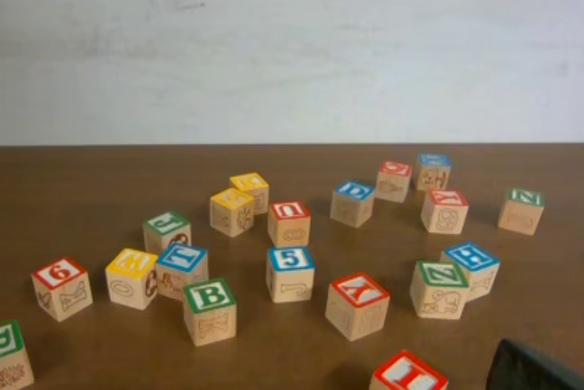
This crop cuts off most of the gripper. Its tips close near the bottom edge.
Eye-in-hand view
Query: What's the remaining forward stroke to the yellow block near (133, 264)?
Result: Approximately 9.1 in.
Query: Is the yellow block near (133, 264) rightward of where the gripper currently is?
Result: No.
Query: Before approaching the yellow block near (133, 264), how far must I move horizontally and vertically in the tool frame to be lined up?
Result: Left 2.7 in, then down 4.8 in.
